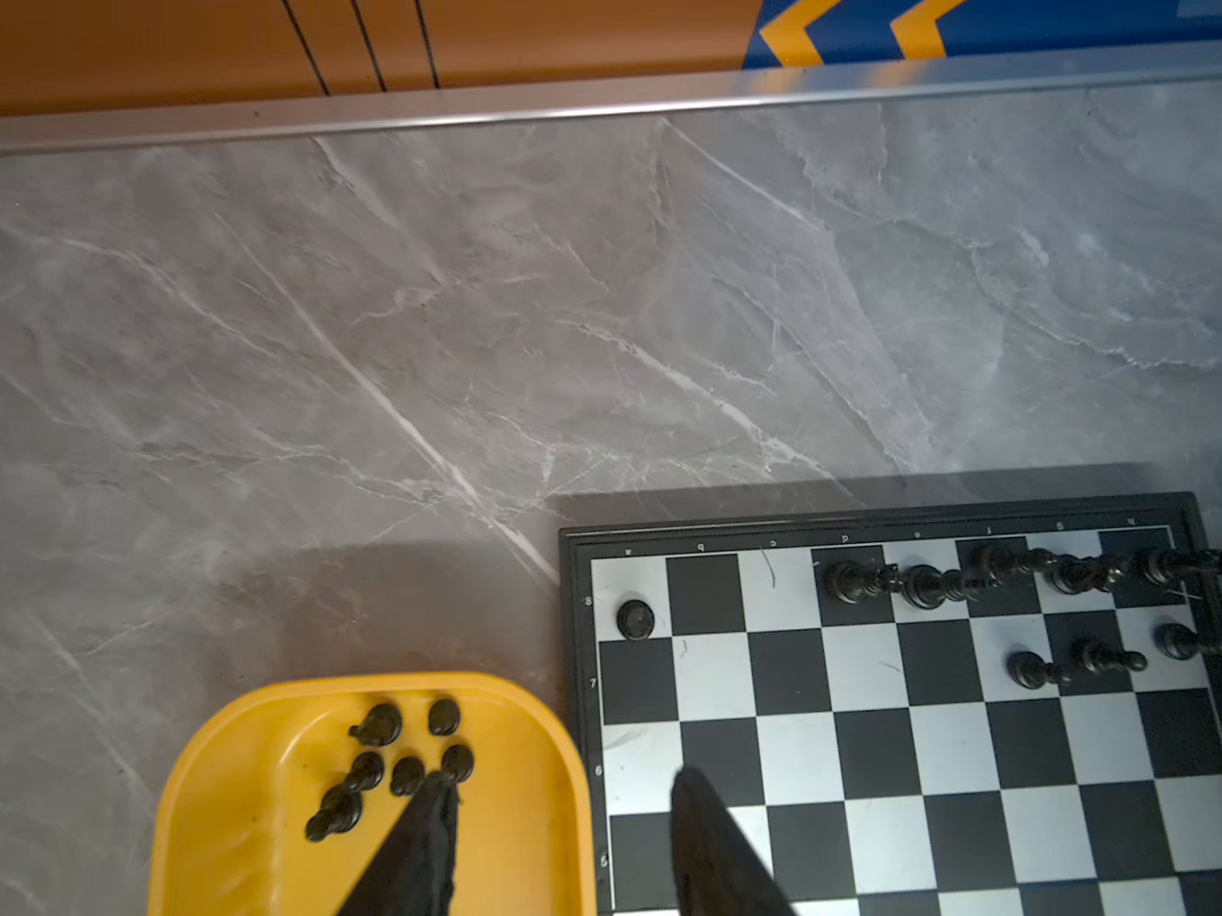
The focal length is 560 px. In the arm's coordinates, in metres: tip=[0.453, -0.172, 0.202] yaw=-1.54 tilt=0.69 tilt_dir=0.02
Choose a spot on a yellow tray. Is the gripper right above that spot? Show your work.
Yellow tray: pixel (250, 890)
Going straight down, the gripper lands at: (558, 681)
Error right in the image ≈ -0.139 m
Error up in the image ≈ -0.082 m
Image right, in the arm's axes = (cos(yaw), sin(yaw)) = (cos(-1.54), sin(-1.54)) = (0.031, -1.000)
Image up, in the arm's axes = (-sin(yaw), cos(yaw)) = (1.000, 0.031)
Move = error right * image right + error up * image up = -0.139 * (0.031, -1.000) + (-0.082) * (1.000, 0.031) = (-0.086, 0.136) m
New position = tip + move = (0.453, -0.172) + (-0.086, 0.136) = (0.367, -0.036) m
Length of the move = sqrt((-0.086)^2 + 0.136^2) = 0.161 m
Lined up (within 0.02 m)? 0.161 >= 0.02, so no
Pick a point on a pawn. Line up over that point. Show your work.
Pawn: pixel (1031, 670)
Going straight down, the gripper lands at: (558, 681)
Error right in the image ≈ 0.214 m
Error up in the image ≈ 0.005 m
Image right, in the arm's axes = (cos(yaw), sin(yaw)) = (cos(-1.54), sin(-1.54)) = (0.031, -1.000)
Image up, in the arm's axes = (-sin(yaw), cos(yaw)) = (1.000, 0.031)
Move = error right * image right + error up * image up = 0.214 * (0.031, -1.000) + 0.005 * (1.000, 0.031) = (0.012, -0.214) m
New position = tip + move = (0.453, -0.172) + (0.012, -0.214) = (0.465, -0.386) m
Length of the move = sqrt(0.012^2 + (-0.214)^2) = 0.214 m
Already lined up (within 0.02 m)? 0.214 >= 0.02, so no
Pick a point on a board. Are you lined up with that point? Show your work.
Board: pixel (998, 835)
Going straight down, the gripper lands at: (558, 681)
Error right in the image ≈ 0.196 m
Error up in the image ≈ -0.061 m
Image right, in the arm's axes = (cos(yaw), sin(yaw)) = (cos(-1.54), sin(-1.54)) = (0.031, -1.000)
Image up, in the arm's axes = (-sin(yaw), cos(yaw)) = (1.000, 0.031)
Move = error right * image right + error up * image up = 0.196 * (0.031, -1.000) + (-0.061) * (1.000, 0.031) = (-0.055, -0.198) m
New position = tip + move = (0.453, -0.172) + (-0.055, -0.198) = (0.398, -0.370) m
Length of the move = sqrt((-0.055)^2 + (-0.198)^2) = 0.205 m
Lined up (within 0.02 m)? 0.205 >= 0.02, so no
